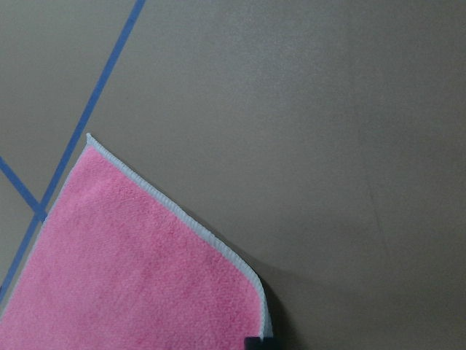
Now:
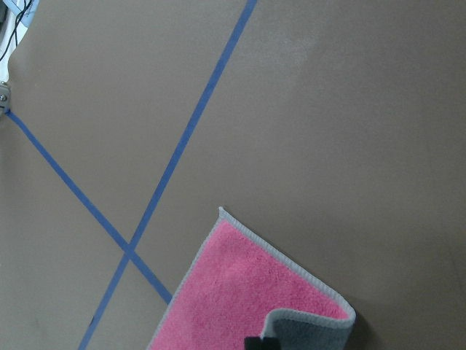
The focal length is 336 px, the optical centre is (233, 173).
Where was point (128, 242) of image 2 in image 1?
[39, 201]
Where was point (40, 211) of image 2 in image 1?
out of view
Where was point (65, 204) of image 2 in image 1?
out of view
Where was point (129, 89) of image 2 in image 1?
[49, 33]
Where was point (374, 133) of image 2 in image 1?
[295, 60]
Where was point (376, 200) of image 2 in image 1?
[294, 134]
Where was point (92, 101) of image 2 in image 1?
[10, 49]
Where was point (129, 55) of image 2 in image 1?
out of view
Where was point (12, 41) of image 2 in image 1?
out of view
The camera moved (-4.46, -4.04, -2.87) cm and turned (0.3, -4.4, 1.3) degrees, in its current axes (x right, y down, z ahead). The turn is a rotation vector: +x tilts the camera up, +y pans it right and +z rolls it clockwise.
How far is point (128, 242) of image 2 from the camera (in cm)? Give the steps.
Match in image 1: (39, 201)
Lens distortion: small
Corrected for the turn = (39, 201) rotated by (-0.3, 4.4, -1.3) degrees = (73, 206)
Shift in x = 73 - 128 = -55 px
Pixels from centre = 73 - 233 = -160 px
Depth = (focal length × move right - pixels from centre × move ahead) / shift = (336 × (-4.46) - (-160) × (-2.87)) / (-55) = (-1498.56 - 459.2) / (-55) = -1957.76 / (-55) = 35.6 cm
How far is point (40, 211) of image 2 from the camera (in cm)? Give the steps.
Match in image 1: out of view, so can't triangulate
Depth by eye ≈ 45.2 cm
